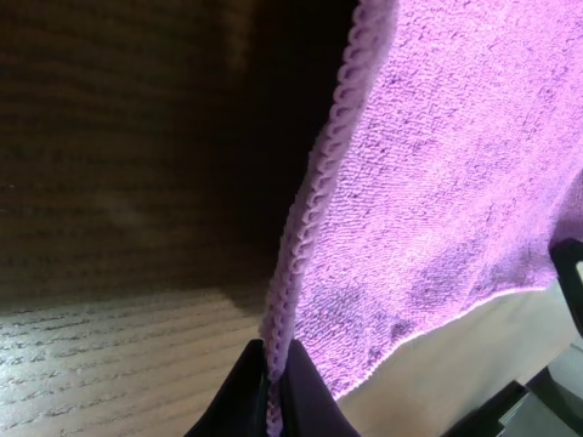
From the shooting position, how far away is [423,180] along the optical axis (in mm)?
129

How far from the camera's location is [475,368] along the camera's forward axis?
1.188 ft

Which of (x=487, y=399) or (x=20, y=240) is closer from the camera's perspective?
(x=20, y=240)

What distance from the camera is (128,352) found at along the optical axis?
9.4 centimetres

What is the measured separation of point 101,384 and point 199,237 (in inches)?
1.72

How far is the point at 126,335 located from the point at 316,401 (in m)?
0.051

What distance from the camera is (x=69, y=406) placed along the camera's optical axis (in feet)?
0.295

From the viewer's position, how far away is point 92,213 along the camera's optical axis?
72 millimetres

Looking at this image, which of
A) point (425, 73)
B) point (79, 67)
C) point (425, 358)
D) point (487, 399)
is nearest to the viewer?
point (79, 67)

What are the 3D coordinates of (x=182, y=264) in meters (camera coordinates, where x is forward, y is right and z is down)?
(0.092, -0.026, 0.011)

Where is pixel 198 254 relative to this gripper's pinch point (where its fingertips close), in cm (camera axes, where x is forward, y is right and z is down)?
(-0.1, -1.6, -2.5)

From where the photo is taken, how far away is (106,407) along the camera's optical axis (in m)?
0.098

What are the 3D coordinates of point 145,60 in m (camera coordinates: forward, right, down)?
(0.066, -0.025, -0.027)

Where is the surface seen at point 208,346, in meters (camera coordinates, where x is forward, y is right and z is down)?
(0.113, -0.024, 0.037)

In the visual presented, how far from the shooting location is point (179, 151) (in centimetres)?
7.8

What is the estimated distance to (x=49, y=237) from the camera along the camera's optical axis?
69 mm

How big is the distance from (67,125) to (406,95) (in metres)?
0.082

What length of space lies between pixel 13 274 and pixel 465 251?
0.560 feet

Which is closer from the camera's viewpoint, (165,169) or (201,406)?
(165,169)

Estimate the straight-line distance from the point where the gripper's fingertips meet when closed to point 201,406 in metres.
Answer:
0.045

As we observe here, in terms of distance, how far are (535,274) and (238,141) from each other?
231 millimetres

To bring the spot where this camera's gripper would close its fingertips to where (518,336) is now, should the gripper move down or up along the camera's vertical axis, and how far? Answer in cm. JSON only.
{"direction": "down", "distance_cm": 8.9}

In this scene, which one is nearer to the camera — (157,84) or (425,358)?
(157,84)

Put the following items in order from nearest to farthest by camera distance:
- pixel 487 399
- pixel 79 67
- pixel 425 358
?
pixel 79 67
pixel 425 358
pixel 487 399

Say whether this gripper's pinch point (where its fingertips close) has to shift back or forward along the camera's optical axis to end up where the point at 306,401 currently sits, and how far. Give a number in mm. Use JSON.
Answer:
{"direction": "back", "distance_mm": 31}

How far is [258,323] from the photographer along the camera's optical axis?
0.122m
